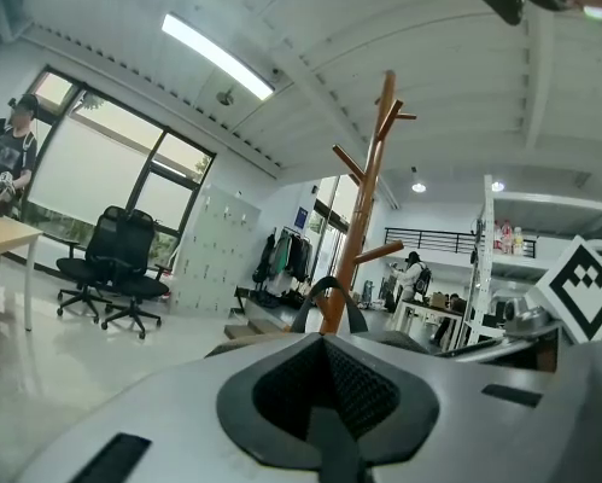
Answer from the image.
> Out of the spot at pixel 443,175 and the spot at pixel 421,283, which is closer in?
the spot at pixel 421,283
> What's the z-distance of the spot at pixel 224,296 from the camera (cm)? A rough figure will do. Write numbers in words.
two hundred seventy-two centimetres
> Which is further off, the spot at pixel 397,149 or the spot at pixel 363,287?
the spot at pixel 363,287
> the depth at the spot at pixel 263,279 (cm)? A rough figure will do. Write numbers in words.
three hundred thirty-one centimetres
